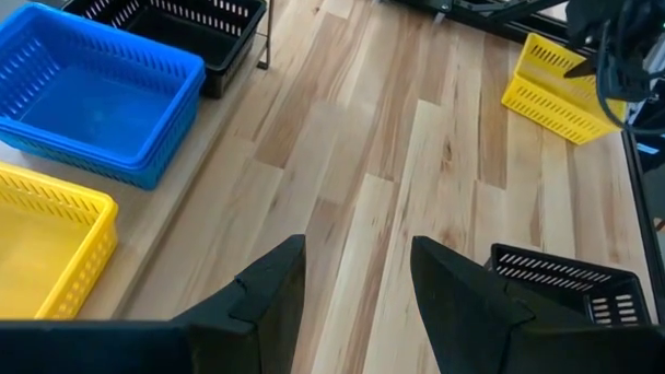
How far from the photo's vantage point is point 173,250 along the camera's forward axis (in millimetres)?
337

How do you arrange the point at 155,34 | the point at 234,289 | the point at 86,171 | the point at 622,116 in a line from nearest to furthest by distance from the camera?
1. the point at 234,289
2. the point at 86,171
3. the point at 155,34
4. the point at 622,116

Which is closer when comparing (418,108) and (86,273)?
(86,273)

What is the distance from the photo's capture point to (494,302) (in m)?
0.065

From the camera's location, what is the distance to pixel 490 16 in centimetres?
58.1

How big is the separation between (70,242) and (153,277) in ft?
0.242

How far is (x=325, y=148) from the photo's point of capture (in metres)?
0.427

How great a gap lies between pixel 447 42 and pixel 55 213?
0.559 meters

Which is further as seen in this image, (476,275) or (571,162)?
(571,162)

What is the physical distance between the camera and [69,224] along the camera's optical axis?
0.280 meters

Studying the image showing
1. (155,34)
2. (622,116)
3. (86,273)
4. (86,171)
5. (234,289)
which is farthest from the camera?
(622,116)

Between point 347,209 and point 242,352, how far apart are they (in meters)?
0.344

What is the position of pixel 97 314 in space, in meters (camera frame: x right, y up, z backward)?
(-0.175, -0.095, -0.260)

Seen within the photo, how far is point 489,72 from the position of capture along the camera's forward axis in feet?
1.812

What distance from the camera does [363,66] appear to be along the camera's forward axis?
50.6 cm

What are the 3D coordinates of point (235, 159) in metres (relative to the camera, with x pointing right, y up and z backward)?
(-0.108, 0.031, -0.396)

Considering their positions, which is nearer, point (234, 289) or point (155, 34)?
point (234, 289)

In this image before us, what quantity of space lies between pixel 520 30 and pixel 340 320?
558 mm

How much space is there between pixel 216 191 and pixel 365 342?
21.3 cm

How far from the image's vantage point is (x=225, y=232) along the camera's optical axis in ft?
1.164

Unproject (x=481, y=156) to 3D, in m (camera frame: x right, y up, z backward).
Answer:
(0.197, 0.039, -0.466)

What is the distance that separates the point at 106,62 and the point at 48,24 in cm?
4.9

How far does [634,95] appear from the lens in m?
0.417
